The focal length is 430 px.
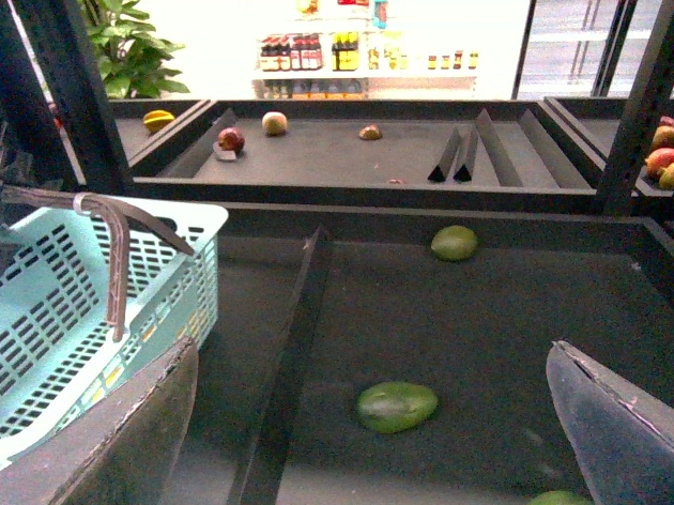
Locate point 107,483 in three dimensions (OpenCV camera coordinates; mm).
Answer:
(-36, 37, 66)

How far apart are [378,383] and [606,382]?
536 millimetres

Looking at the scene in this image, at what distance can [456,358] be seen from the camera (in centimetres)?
62.1

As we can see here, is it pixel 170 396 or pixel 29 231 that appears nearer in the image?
pixel 170 396

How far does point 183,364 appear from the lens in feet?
0.29

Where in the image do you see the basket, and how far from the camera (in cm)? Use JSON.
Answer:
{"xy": [59, 319], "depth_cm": 64.2}

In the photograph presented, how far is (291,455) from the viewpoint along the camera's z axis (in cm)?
50.5

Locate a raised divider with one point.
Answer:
(285, 394)

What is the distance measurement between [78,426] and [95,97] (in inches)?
37.75

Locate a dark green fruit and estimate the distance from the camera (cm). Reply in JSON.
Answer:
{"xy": [398, 406], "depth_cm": 51.2}

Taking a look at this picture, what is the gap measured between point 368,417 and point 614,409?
46.9 centimetres

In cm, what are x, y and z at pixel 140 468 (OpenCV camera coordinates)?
(-3.5, 3.9, 7.5)

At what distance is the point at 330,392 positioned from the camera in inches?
22.72

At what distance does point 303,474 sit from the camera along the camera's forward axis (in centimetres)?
48.4

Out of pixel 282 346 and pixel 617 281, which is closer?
pixel 282 346

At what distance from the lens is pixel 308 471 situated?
0.49 m

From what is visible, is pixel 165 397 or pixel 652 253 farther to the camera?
pixel 652 253

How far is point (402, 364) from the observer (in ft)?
2.02

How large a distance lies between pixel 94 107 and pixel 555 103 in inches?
51.34

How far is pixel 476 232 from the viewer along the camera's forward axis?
852 mm
